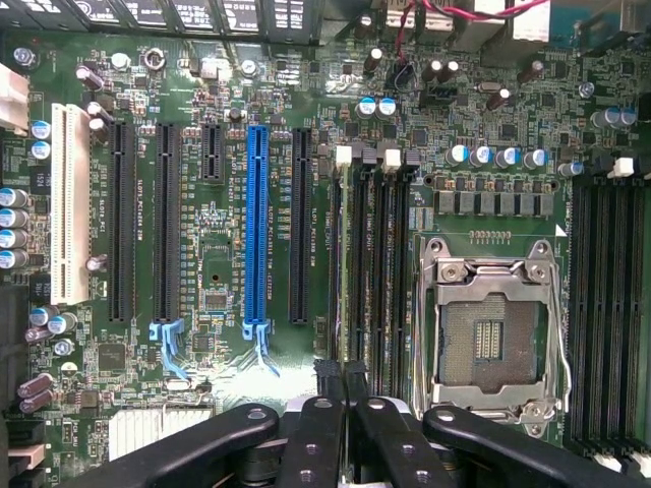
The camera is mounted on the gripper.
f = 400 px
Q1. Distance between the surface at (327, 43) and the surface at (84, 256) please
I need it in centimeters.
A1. 15.0 centimeters.

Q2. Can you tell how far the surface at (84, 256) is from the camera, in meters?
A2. 0.178 meters.

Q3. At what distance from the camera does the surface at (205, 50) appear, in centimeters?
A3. 18.6 centimeters.

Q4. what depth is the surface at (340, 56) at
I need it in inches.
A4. 7.6 inches.

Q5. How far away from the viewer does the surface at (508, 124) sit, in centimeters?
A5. 20.1 centimeters.

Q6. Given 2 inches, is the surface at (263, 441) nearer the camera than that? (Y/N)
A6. N.

